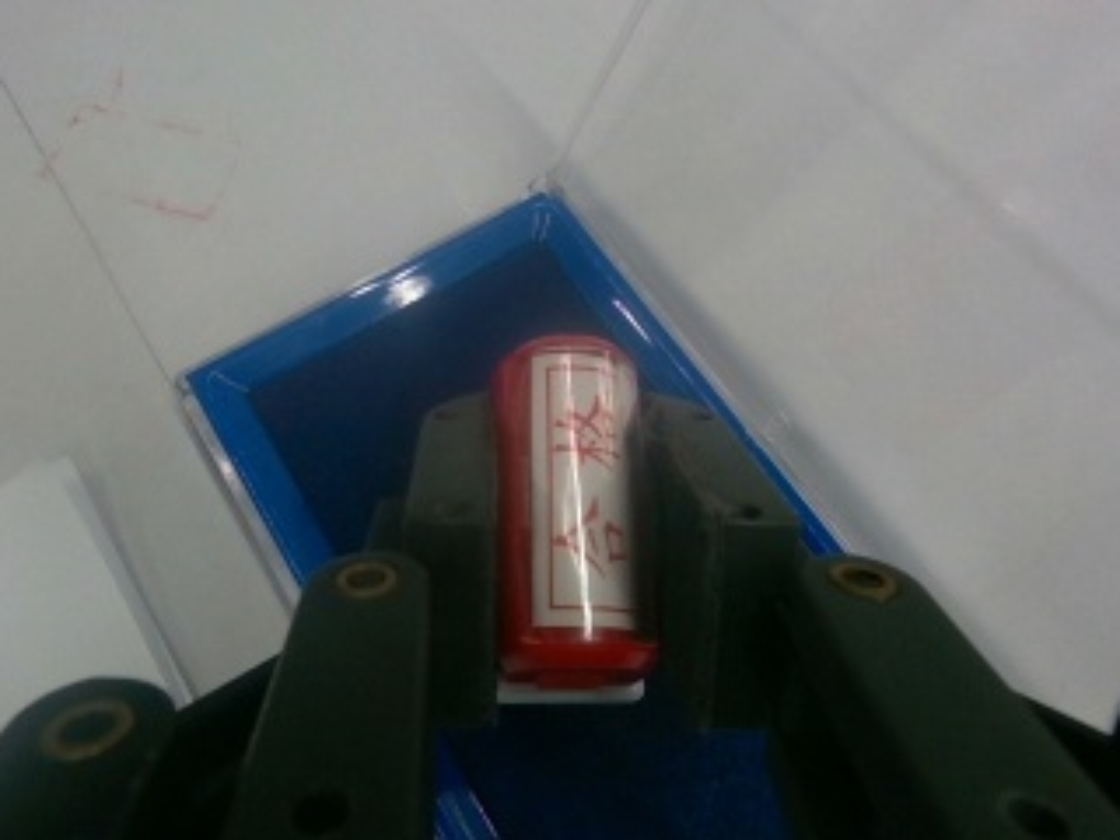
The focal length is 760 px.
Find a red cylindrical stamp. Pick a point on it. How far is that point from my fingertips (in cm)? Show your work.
Where the fingertips would meet: pixel (559, 463), depth ~ 11.2 cm
Red cylindrical stamp: pixel (565, 386), depth ~ 9.6 cm
Forward = object depth - fingertip depth = 9.6 - 11.2 = -1.6 cm
Right of the fingertips ~ -0.1 cm
Down from the fingertips ~ -1.1 cm
Straight-line distance = sqrt(forward**2 + right**2 + down**2) = sqrt((-1.6)**2 + (-0.1)**2 + (-1.1)**2) = 1.9 cm
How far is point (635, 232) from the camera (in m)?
0.176
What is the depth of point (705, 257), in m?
0.174
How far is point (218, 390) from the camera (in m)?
0.140
